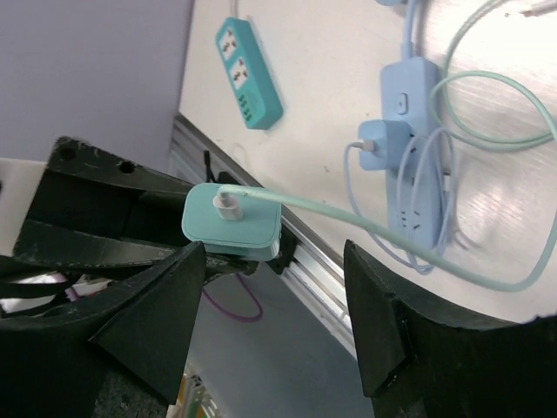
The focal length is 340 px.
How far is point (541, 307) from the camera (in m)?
0.271
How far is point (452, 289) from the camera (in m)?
0.324
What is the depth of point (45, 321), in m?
0.063
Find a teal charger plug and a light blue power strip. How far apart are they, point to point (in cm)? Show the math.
Teal charger plug: at (252, 237), depth ~ 14.7 cm
Light blue power strip: at (248, 74), depth ~ 45.6 cm
Difference in the image plane ~ 19.4 cm
Depth difference = 45.6 - 14.7 = 30.9 cm
Total distance = sqrt(difference in the image plane**2 + depth difference**2) = sqrt(19.4**2 + 30.9**2) = 36.5 cm
